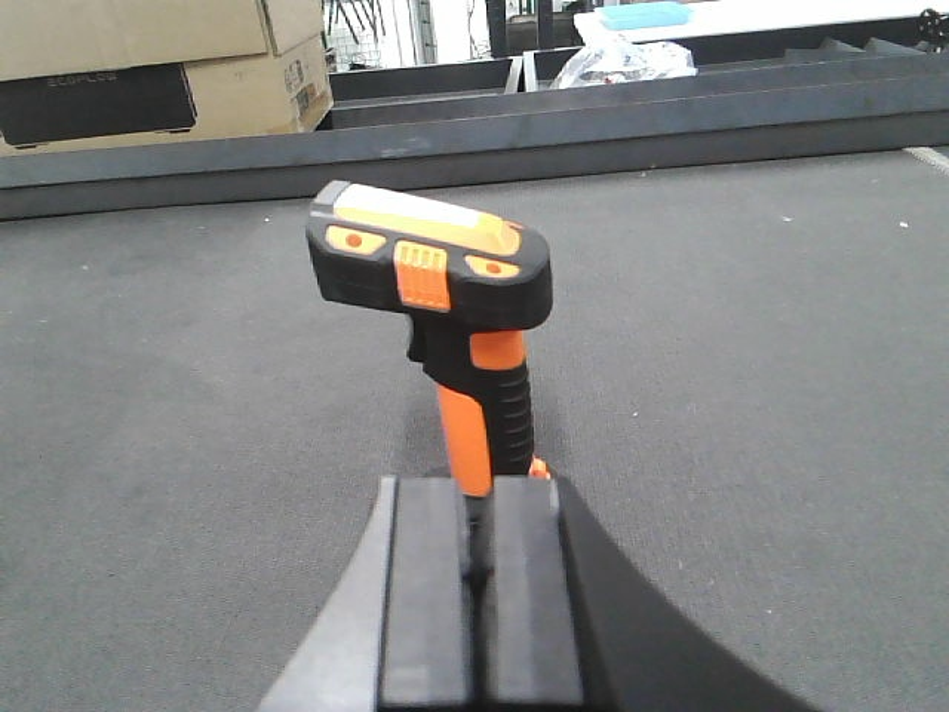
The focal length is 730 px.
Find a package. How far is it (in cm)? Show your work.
Pixel: (614, 60)
Opposite edges: (566, 64), (690, 52)
Apparent size = √((690 - 566)² + (64 - 52)²) = 125 px
True size ≈ 26.2 cm
Distance from the camera = focal length × true size / apparent size = 730 × 26.2 / 125 = 153.0 cm
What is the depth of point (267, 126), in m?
0.915
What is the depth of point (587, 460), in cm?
43.9
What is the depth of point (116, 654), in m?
0.355
